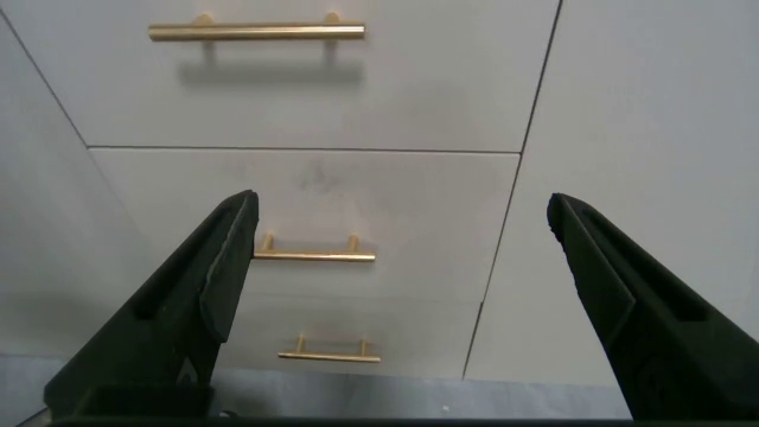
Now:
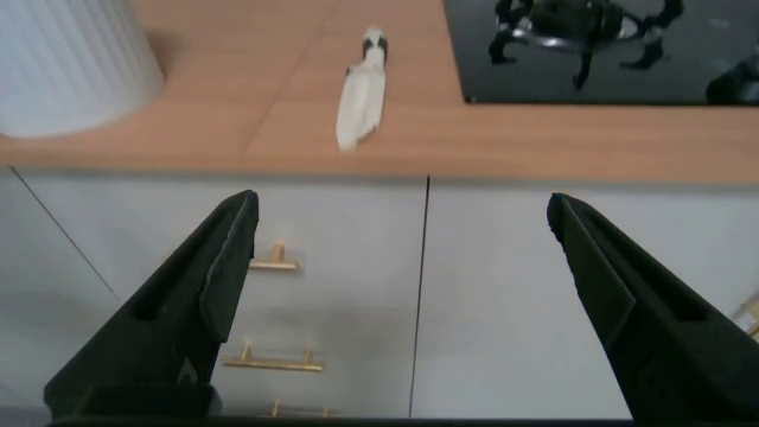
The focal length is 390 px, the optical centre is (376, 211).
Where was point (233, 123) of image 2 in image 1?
out of view
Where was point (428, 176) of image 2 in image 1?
out of view
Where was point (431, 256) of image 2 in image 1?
[559, 45]
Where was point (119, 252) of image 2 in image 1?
[57, 49]
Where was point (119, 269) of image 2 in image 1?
[61, 96]
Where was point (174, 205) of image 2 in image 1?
out of view
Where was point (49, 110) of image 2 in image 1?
out of view
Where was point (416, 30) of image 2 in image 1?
out of view
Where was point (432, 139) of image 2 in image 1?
out of view
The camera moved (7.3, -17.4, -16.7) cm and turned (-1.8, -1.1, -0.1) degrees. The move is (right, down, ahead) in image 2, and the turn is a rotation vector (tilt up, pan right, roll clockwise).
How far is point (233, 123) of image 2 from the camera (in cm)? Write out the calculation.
Same point in image 1: out of view, so can't triangulate
Estimated depth ≈ 36.6 cm
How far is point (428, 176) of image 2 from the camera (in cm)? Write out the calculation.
Same point in image 1: out of view, so can't triangulate
Estimated depth ≈ 34.3 cm
